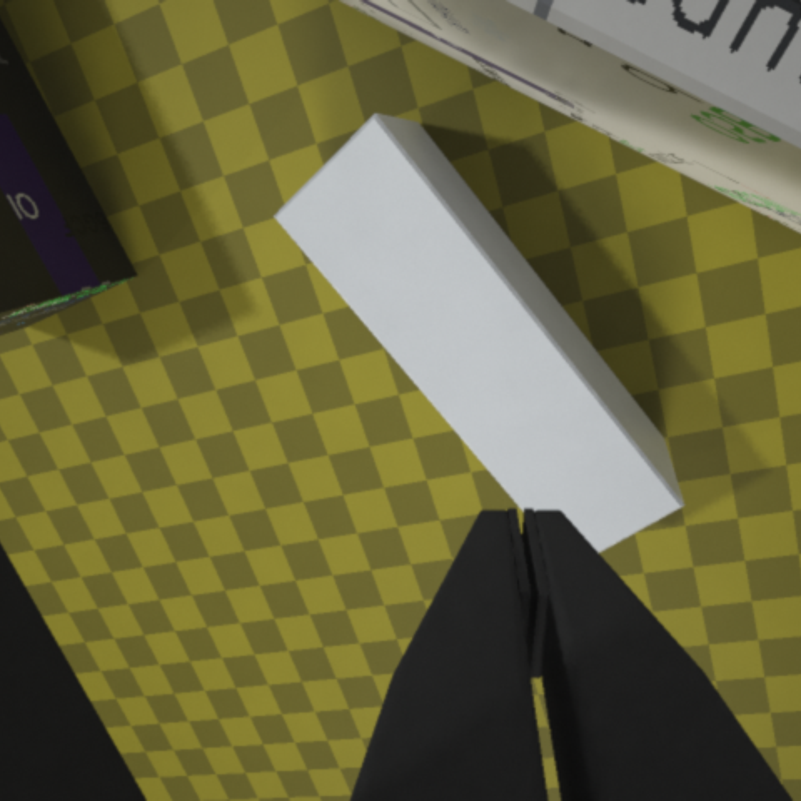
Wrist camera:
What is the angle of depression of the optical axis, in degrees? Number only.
64
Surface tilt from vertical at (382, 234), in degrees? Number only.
90
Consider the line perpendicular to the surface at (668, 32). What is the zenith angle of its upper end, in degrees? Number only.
0
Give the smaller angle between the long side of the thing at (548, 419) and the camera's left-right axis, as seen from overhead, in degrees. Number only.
48
